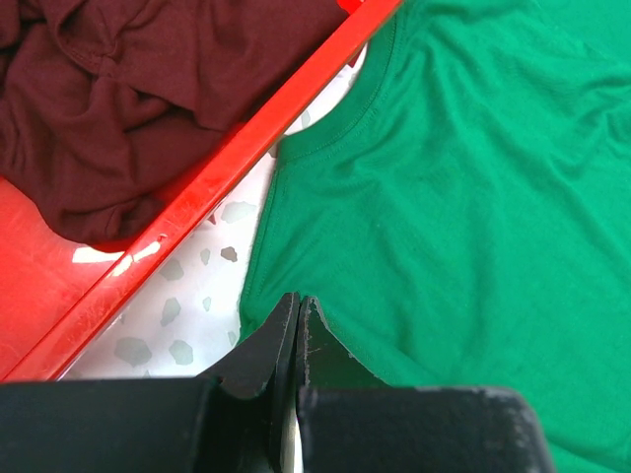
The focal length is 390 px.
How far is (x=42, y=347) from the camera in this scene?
0.14 metres

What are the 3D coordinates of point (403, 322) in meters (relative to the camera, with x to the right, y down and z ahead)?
(0.053, 0.054, 0.250)

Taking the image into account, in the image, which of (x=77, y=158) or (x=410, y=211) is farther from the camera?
(x=410, y=211)

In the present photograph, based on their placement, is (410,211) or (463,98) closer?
(410,211)

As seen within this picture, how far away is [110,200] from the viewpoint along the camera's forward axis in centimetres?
19.2

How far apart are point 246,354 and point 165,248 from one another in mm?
83

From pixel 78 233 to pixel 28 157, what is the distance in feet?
0.15

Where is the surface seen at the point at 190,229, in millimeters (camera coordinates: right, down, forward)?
(-54, -4, 157)

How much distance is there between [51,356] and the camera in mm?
139

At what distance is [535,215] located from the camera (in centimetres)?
28.6

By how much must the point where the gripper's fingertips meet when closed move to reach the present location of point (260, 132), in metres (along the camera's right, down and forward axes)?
(-0.019, -0.072, 0.022)

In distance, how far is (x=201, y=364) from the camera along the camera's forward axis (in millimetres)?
222

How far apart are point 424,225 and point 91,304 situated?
0.20 meters

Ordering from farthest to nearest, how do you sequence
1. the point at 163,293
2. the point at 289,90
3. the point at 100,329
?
the point at 163,293 > the point at 289,90 > the point at 100,329

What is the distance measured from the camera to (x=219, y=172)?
0.535 feet

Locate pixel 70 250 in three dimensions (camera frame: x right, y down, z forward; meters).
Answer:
(-0.141, 0.006, 0.213)

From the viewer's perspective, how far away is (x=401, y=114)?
0.903 ft

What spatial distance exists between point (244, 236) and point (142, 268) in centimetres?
9.2

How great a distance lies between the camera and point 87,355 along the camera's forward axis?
210 millimetres

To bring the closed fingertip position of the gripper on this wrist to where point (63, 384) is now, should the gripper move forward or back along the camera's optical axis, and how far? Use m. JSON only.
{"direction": "back", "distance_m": 0.115}

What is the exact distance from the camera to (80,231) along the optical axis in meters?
0.19

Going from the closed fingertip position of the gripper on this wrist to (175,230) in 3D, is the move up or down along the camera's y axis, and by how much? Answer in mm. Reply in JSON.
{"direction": "up", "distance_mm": 28}

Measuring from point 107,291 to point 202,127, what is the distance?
0.12 m

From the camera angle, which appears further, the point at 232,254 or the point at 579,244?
the point at 579,244

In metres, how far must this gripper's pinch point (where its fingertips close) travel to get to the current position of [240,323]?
0.10

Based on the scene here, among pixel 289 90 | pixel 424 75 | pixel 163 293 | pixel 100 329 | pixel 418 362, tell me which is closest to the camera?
pixel 100 329

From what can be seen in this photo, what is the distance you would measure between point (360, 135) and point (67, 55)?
6.94 inches
